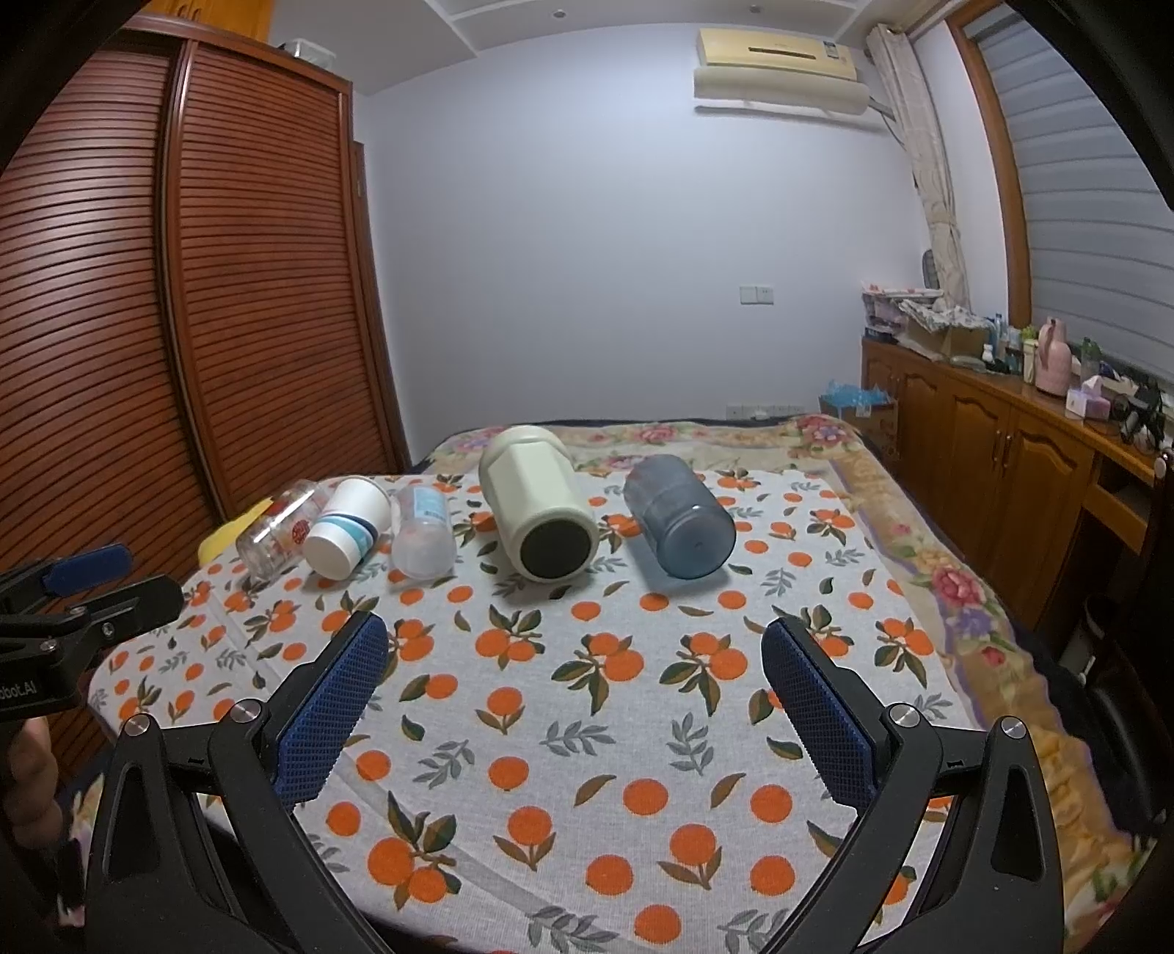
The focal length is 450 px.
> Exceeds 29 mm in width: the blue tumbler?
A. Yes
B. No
A.
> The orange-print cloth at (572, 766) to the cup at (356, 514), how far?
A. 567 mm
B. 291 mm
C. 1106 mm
B.
